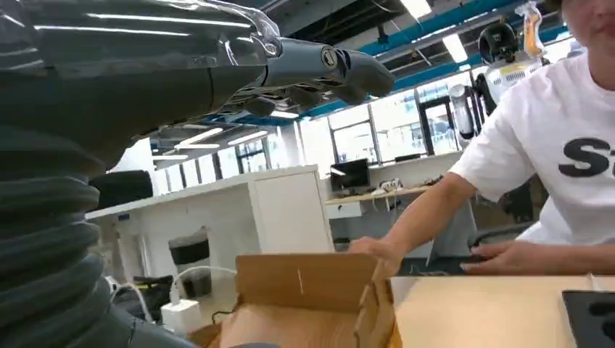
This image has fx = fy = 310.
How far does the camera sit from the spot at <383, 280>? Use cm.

27.0 cm

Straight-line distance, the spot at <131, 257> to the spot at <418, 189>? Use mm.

1959 mm

